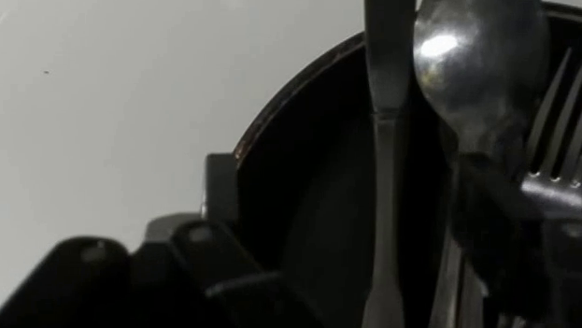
**Which is the more faraway one, point (17, 162) or point (235, 323)?
(A) point (17, 162) (B) point (235, 323)**
A

**How far is point (35, 76) from where the picture was taken?
(A) 3.4 cm (B) 25.1 cm (C) 12.9 cm (D) 6.7 cm**
B

**Range to point (463, 28)?
(A) 44.4 cm (B) 22.3 cm**
B

**Quick one: depth of point (102, 2)?
(A) 25.1 cm (B) 53.3 cm**
A

